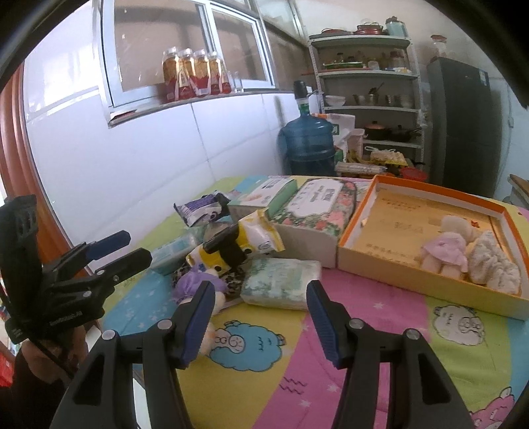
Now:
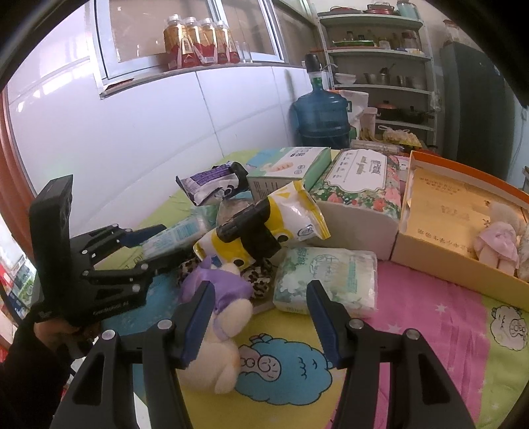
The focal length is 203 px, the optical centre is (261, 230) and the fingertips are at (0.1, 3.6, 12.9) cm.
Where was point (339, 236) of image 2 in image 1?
[293, 249]
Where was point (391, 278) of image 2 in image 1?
[335, 281]
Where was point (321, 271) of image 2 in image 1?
[276, 274]
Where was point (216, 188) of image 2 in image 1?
[203, 214]
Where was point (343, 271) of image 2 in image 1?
[291, 274]
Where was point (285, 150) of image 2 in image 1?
[260, 182]
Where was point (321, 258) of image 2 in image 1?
[277, 266]
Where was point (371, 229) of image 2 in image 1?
[317, 244]
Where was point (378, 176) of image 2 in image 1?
[327, 202]
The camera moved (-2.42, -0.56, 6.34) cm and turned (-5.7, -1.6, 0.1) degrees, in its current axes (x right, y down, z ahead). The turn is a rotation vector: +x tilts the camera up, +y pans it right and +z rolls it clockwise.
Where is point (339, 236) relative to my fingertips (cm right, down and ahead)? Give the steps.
Same point in image 1: (293, 249)
Lens distortion: too large to triangulate
Estimated depth ≈ 17.5 cm
Right of the camera ≈ 7.0 cm
Down from the camera ≈ 0.6 cm
Offset = (right, down, depth) − fingertips = (7.0, 0.6, 17.5) − (0.1, 3.6, 12.9) = (6.9, -3.0, 4.6) cm
If I closed now, would that point be between the fingertips? no
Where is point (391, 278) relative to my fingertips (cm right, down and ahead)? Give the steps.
Same point in image 1: (335, 281)
Lens distortion: too large to triangulate
Estimated depth ≈ 14.4 cm
Right of the camera ≈ 11.1 cm
Down from the camera ≈ 4.1 cm
Offset = (right, down, depth) − fingertips = (11.1, 4.1, 14.4) − (0.1, 3.6, 12.9) = (11.0, 0.5, 1.5) cm
If I closed now, would that point be between the fingertips? no
